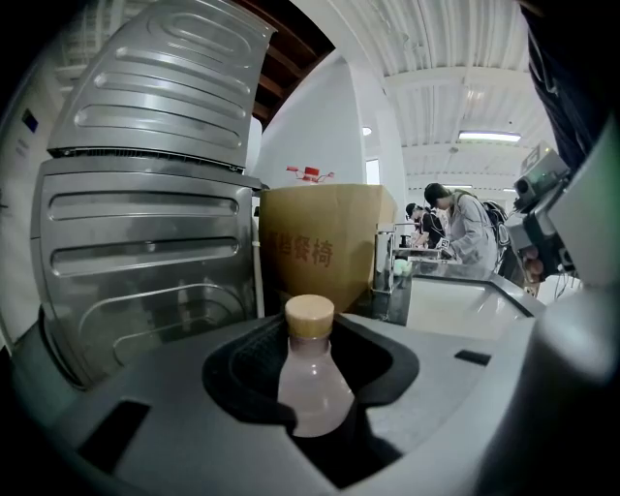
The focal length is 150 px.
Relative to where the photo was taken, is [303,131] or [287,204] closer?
[287,204]

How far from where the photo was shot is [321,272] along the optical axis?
494mm

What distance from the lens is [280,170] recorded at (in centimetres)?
140.6

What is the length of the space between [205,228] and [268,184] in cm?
143.4

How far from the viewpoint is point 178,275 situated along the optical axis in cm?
23.7

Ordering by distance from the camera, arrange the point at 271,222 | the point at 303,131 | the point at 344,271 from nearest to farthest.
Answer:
the point at 344,271
the point at 271,222
the point at 303,131

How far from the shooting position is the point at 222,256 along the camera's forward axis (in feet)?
1.029

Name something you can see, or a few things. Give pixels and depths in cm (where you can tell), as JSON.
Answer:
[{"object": "metal panel", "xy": [145, 222]}, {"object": "cardboard box", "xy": [324, 248], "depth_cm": 47.8}]

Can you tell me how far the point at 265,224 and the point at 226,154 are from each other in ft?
1.268

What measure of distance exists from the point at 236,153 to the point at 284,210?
0.288 meters

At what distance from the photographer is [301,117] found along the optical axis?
1.180 meters

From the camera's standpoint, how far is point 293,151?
1278mm

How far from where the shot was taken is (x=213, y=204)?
288 mm

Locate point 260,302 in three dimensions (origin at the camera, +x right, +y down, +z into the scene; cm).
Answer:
(-14.9, 17.3, 41.0)

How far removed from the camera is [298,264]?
54.8 cm

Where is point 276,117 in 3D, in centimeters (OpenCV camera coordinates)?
(-39.6, -153.9, 139.9)

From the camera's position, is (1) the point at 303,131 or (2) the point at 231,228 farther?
(1) the point at 303,131

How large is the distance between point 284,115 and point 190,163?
169.4 centimetres
